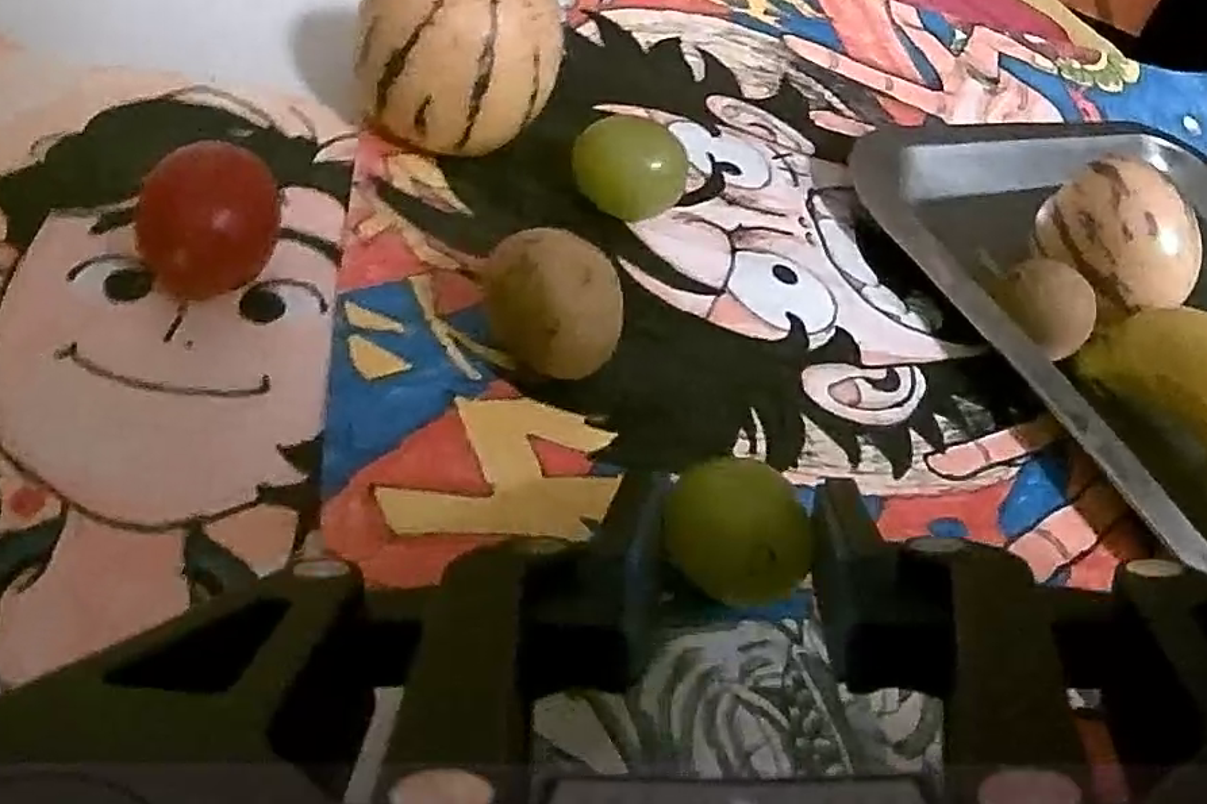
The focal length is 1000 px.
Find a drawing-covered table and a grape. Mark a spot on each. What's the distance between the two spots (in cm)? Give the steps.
Drawing-covered table: at (510, 447), depth ≈ 17.6 cm
Grape: at (734, 530), depth ≈ 15.5 cm
Difference across the image ≈ 4.1 cm
Depth difference = 17.6 − 15.5 = 2.1 cm
Straight-line distance = √(difference across the image² + depth difference²) = √(4.1² + 2.1²) = 4.6 cm
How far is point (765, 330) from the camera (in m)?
0.234
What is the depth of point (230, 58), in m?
0.236
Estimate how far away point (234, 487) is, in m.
0.146
